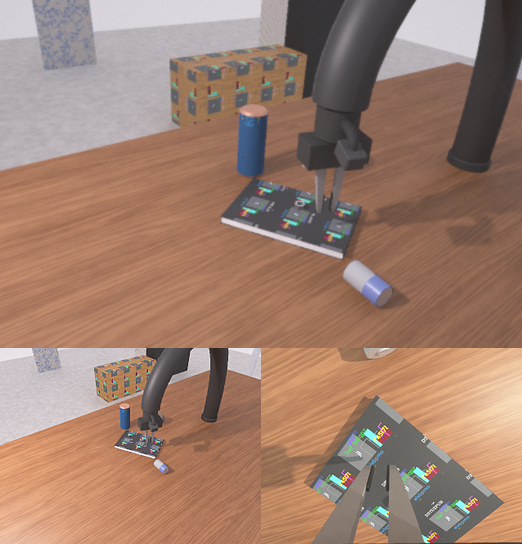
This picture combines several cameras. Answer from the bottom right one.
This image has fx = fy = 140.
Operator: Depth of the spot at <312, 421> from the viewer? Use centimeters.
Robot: 17 centimeters
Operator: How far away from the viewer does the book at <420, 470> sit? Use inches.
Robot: 7 inches
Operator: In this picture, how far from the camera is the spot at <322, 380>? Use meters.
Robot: 0.15 meters
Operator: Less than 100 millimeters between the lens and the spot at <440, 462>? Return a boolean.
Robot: False
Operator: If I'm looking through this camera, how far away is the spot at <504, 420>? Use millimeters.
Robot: 162 millimeters
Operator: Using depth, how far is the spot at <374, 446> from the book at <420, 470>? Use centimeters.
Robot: 6 centimeters
